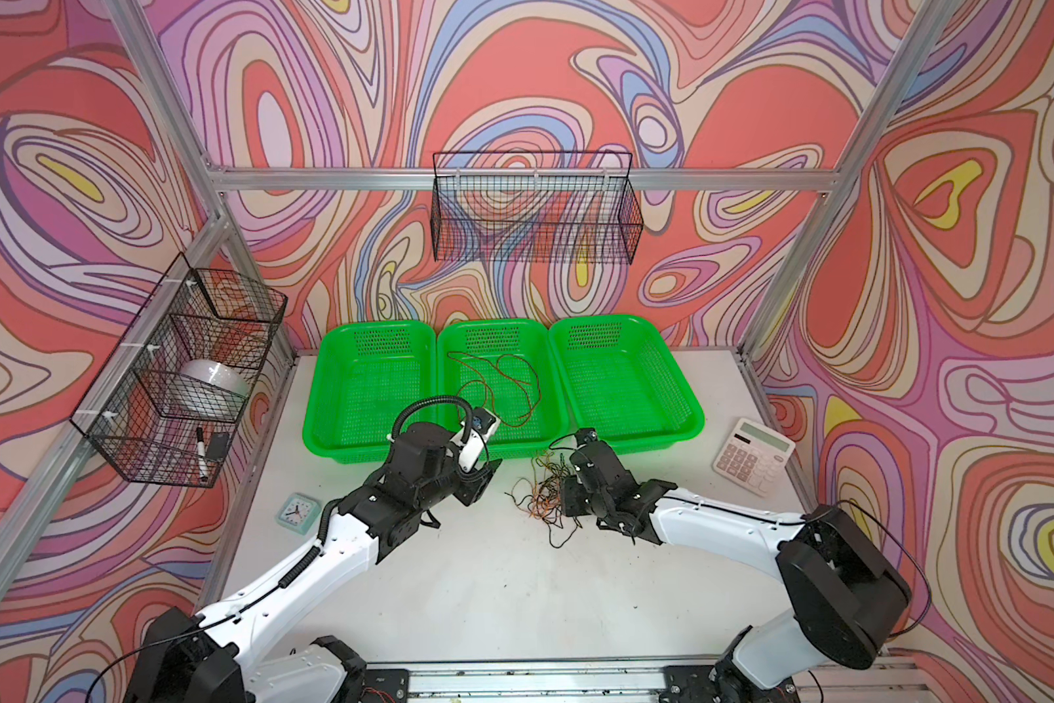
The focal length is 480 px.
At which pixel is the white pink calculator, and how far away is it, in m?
(746, 458), 1.018 m
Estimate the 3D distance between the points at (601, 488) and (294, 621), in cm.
43.5
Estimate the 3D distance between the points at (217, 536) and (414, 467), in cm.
61.5
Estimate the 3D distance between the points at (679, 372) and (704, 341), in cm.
27.9
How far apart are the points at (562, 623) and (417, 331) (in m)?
0.73
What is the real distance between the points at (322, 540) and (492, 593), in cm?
43.1
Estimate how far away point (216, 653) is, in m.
0.40
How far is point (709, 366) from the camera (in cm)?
125.5
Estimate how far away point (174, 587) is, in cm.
81.9
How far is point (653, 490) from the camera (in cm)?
66.7
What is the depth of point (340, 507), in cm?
56.4
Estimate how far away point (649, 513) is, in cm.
62.9
